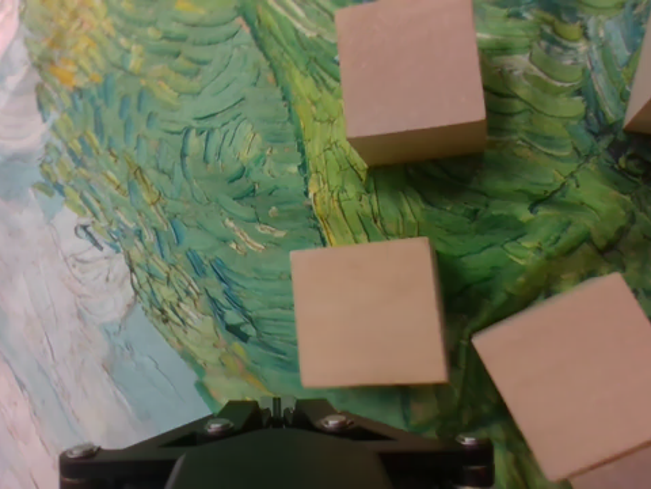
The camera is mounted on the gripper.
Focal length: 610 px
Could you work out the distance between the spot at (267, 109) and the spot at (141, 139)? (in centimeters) 7.8 centimeters
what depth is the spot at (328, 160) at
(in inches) 12.7 inches
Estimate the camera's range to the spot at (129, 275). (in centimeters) 34.6 centimeters
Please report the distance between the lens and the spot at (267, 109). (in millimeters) 335 millimeters
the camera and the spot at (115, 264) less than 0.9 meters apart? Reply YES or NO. YES
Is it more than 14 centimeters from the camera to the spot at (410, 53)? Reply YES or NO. YES
